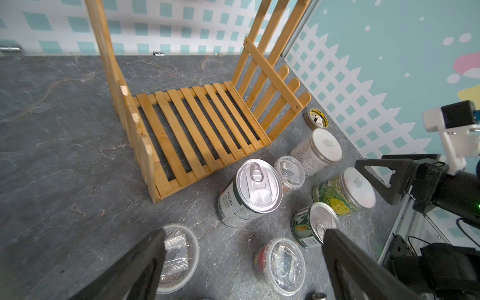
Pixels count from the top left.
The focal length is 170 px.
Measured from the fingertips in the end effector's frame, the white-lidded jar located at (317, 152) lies 6.5 inches to the right, 3.6 inches down and 10.2 inches forward.
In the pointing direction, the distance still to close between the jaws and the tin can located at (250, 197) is 4.4 inches.
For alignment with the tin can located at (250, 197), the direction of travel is right.
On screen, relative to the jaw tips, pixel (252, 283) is lower.
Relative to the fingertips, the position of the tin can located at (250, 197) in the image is higher.
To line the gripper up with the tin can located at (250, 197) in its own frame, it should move 0.4 inches to the right and 2.9 inches down.
